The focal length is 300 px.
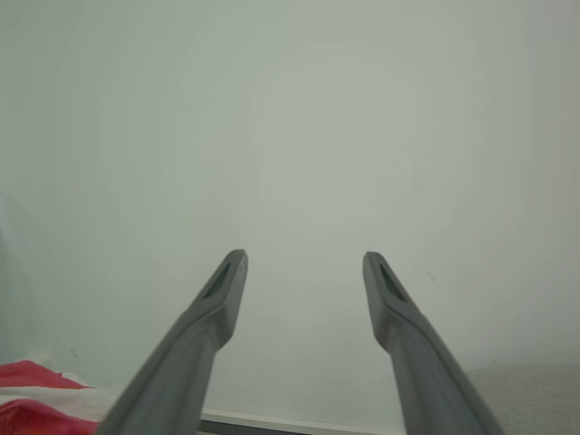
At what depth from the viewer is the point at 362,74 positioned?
50.7 cm

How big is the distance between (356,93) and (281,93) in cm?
13.6

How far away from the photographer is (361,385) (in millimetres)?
598

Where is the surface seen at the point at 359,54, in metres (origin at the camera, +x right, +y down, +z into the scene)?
(0.115, -0.275, 0.503)

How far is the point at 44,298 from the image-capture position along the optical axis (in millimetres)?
800

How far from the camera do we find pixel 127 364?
758 mm

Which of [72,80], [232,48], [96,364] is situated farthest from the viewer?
[96,364]

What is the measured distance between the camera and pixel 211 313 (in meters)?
0.078

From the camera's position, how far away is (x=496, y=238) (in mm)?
487

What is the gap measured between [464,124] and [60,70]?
2.710 feet

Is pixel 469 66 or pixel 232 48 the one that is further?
pixel 232 48

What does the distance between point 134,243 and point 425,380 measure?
74.2 cm

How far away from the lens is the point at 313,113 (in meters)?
0.540

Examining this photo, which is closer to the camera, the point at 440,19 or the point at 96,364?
the point at 440,19

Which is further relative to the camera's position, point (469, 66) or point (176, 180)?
point (176, 180)

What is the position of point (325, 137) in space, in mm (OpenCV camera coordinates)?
(64, -145, 540)

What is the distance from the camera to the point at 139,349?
73.9 centimetres

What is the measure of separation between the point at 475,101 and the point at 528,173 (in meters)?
0.149

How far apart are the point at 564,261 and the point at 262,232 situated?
1.816ft

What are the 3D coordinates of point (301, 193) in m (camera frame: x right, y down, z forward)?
(0.021, -0.047, 0.569)

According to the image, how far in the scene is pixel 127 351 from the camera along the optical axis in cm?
75.2

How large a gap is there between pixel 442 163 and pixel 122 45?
65.7 centimetres

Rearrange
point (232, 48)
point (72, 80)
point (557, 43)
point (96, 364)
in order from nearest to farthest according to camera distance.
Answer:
point (557, 43)
point (232, 48)
point (72, 80)
point (96, 364)
